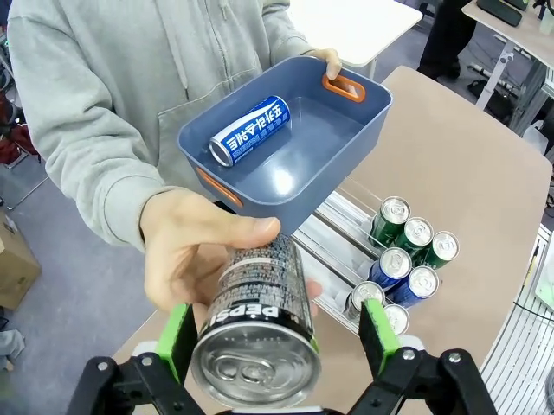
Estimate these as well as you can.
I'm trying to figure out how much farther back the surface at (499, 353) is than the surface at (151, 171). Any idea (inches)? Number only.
11.7
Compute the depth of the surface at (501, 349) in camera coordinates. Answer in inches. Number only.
23.7
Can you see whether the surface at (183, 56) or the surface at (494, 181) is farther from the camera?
surface at (494, 181)
